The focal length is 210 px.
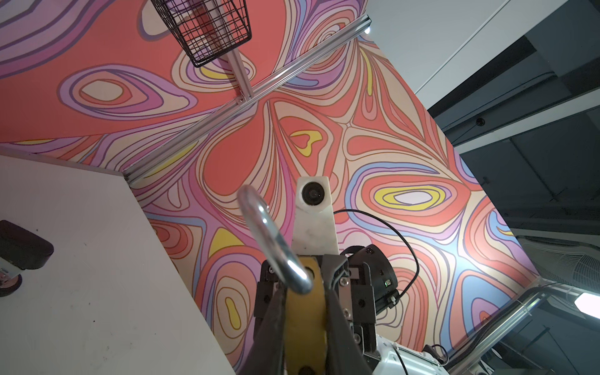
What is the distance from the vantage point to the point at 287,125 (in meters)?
0.72

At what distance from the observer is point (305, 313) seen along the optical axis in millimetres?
79

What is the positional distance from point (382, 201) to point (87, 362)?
2.392 feet

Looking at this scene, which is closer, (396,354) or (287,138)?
(396,354)

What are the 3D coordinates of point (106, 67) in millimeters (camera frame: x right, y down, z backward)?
(-372, -209, -399)

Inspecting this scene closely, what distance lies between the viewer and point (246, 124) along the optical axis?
72.0 cm

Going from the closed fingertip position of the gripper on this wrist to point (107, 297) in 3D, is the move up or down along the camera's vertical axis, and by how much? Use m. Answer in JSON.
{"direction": "down", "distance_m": 0.145}

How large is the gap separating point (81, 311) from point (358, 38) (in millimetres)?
997

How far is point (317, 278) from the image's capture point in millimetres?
88

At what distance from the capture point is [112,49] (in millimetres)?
382

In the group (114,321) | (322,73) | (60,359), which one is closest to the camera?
(60,359)

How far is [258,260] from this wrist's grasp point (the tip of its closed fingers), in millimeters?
618

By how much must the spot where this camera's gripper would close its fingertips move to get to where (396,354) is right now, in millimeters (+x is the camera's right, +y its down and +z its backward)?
(134, 174, -202)

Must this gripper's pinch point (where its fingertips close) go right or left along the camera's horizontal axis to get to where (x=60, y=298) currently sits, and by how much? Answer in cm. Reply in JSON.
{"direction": "left", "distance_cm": 37.5}

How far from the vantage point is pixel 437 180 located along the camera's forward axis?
0.71 metres

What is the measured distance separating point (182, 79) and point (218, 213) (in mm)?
372

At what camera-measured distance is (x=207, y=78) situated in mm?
570

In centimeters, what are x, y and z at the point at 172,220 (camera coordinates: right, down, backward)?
(-42.2, 11.0, -68.1)

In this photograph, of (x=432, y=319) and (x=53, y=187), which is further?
(x=432, y=319)

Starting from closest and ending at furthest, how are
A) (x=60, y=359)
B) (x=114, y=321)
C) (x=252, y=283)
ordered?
(x=60, y=359) < (x=114, y=321) < (x=252, y=283)

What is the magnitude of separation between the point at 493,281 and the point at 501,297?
0.05 metres

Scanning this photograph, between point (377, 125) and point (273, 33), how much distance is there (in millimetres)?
420

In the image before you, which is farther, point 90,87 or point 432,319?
point 432,319

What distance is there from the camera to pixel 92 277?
1.266 feet

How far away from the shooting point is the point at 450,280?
68.3cm

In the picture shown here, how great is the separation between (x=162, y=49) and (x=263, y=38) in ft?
0.83

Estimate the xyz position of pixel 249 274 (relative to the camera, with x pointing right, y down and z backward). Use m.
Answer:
(-0.165, 0.268, -0.665)
